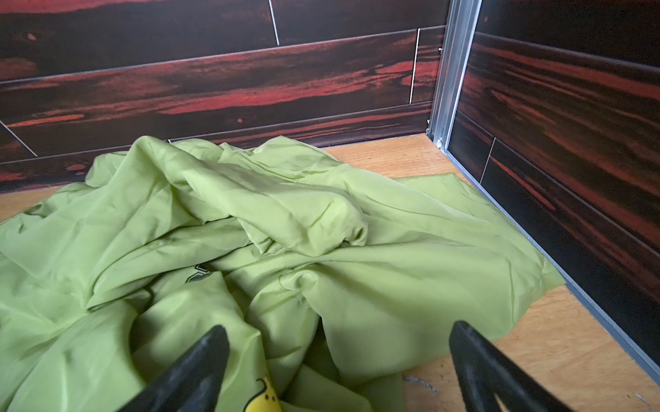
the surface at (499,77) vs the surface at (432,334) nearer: The surface at (432,334).
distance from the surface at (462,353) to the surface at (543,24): 0.34 m.
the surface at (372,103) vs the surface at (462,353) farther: The surface at (372,103).
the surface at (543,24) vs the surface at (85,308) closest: The surface at (85,308).
